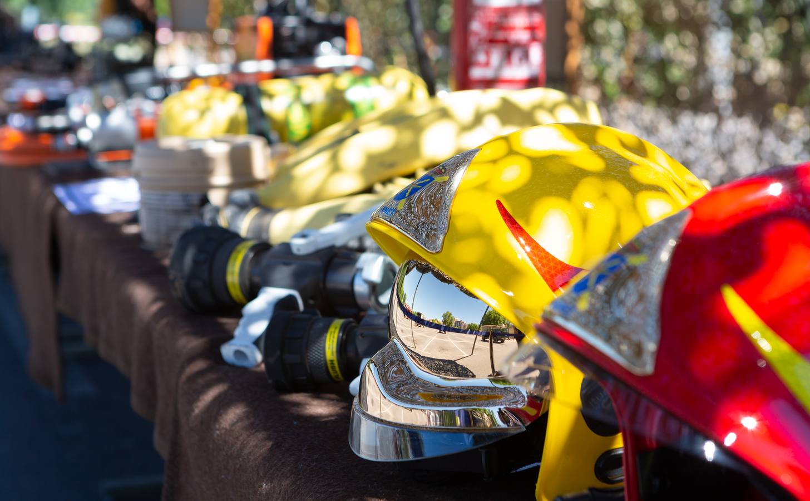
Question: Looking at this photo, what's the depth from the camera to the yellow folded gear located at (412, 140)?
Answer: 1.61 m

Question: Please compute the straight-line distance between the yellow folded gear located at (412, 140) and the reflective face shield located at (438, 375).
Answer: 0.63 m

